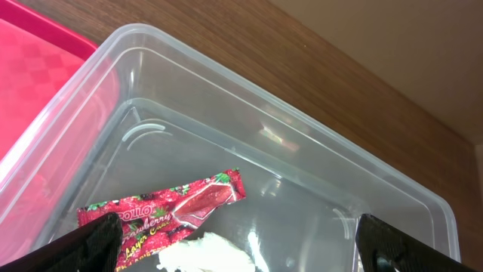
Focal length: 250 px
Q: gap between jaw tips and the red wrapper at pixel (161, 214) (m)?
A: 0.11 m
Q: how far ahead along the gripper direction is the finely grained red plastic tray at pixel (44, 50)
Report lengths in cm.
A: 14 cm
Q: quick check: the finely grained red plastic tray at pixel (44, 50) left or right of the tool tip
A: left
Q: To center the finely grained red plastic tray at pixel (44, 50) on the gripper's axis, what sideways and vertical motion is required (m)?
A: left: 0.17 m and up: 0.05 m
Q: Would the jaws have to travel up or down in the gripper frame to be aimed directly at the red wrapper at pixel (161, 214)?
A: down
